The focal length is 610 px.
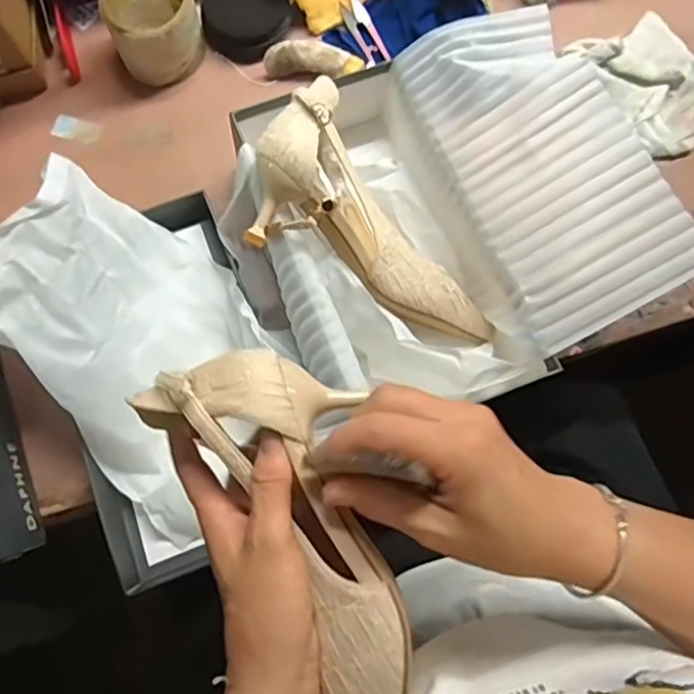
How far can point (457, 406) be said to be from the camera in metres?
0.315

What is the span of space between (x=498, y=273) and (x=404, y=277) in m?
0.078

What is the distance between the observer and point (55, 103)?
1.938ft

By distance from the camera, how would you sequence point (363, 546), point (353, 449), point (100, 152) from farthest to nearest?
point (100, 152) > point (363, 546) > point (353, 449)

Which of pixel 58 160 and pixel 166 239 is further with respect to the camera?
pixel 166 239

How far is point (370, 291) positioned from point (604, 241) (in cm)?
17.7

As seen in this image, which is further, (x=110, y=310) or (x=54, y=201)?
(x=110, y=310)

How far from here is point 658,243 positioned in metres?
0.471

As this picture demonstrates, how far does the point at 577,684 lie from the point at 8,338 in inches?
15.99

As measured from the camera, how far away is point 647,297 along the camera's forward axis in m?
0.483

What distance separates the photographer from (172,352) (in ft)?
1.704

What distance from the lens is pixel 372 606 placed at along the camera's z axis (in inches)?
12.51

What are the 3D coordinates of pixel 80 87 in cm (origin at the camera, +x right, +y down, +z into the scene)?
(-28.4, -27.7, 59.9)

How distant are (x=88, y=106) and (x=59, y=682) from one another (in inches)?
43.82

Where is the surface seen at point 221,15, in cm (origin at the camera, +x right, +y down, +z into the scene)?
(-12.9, -33.9, 58.1)

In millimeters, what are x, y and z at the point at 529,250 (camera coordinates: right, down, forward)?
(136, -76, 477)

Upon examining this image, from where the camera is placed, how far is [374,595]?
1.049ft

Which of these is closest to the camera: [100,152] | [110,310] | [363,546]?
[363,546]

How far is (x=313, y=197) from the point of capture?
45.3 centimetres

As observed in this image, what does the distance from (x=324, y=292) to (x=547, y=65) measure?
9.58 inches

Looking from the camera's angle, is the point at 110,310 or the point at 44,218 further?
the point at 110,310

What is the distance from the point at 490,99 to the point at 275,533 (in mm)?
358

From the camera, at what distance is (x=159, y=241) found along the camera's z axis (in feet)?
1.743
